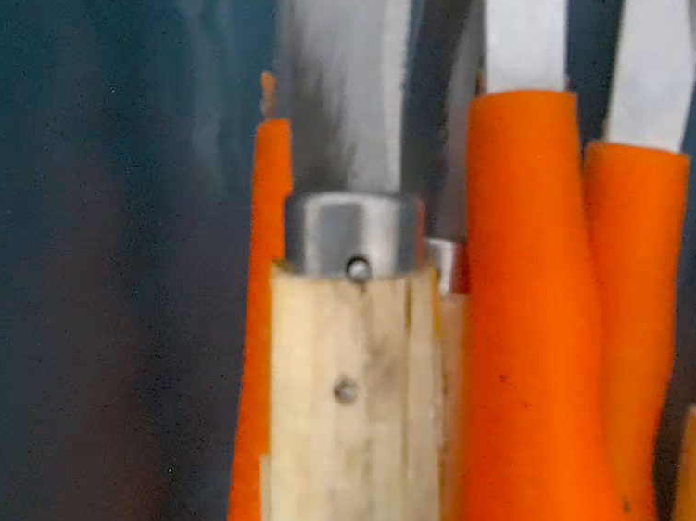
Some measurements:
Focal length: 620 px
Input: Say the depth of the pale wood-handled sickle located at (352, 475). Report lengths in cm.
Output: 6.7 centimeters
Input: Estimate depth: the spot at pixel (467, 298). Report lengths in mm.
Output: 97 millimeters
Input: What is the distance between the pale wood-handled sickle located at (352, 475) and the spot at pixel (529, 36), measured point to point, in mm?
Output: 64 millimeters
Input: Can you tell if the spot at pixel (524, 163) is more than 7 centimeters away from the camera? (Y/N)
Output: Y
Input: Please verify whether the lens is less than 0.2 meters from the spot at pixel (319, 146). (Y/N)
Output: Y
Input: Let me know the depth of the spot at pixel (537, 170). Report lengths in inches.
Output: 3.6 inches
